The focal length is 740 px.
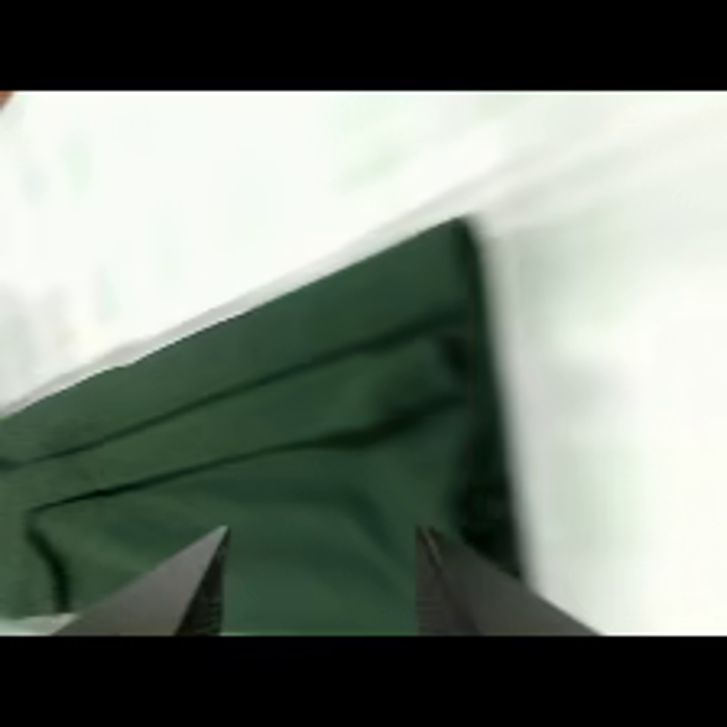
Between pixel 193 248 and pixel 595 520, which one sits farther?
pixel 193 248

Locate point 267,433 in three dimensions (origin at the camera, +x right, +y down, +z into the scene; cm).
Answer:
(-2.4, 1.5, 37.4)

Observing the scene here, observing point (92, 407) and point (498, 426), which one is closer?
point (498, 426)

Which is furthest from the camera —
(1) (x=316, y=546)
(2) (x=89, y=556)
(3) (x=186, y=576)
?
(2) (x=89, y=556)

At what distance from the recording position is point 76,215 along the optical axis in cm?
50.2

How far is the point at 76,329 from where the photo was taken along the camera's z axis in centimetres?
52.9

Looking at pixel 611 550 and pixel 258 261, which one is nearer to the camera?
pixel 611 550

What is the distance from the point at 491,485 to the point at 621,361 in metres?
0.07

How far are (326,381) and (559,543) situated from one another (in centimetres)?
12.4

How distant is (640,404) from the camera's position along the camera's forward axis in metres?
0.24

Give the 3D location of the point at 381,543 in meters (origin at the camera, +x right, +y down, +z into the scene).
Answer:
(0.030, 0.063, 0.336)

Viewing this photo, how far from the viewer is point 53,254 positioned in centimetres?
53.5

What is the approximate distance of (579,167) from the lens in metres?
0.25

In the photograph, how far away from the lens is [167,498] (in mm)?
444

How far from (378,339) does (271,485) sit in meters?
0.11

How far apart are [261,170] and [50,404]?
0.25 meters

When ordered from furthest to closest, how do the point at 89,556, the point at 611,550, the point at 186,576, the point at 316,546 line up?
the point at 89,556
the point at 316,546
the point at 611,550
the point at 186,576

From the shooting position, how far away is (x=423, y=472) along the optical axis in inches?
12.29

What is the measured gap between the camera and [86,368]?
20.75 inches

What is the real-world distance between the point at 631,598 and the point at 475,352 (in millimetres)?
104

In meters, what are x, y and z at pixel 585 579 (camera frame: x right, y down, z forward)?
(0.098, 0.064, 0.270)

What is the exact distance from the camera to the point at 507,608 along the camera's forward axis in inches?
5.60
